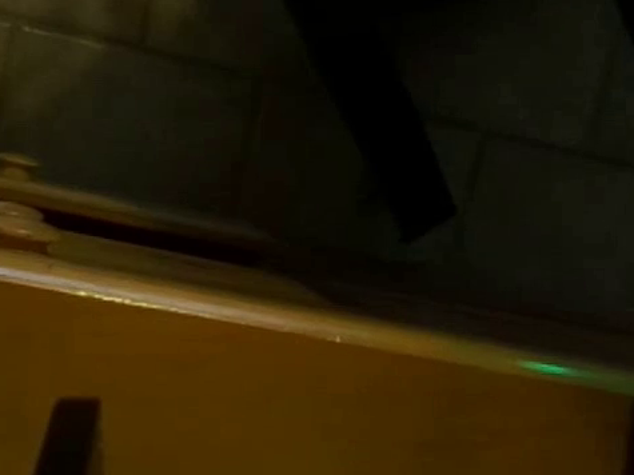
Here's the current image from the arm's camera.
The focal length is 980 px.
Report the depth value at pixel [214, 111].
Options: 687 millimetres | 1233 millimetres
1233 millimetres
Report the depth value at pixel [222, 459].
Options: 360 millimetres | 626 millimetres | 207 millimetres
360 millimetres
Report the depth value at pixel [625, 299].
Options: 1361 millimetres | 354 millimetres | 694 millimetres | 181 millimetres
1361 millimetres
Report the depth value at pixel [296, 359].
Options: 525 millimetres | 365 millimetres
365 millimetres
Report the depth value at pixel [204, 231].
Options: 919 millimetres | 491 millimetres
919 millimetres
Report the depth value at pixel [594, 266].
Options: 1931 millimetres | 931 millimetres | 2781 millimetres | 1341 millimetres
1341 millimetres
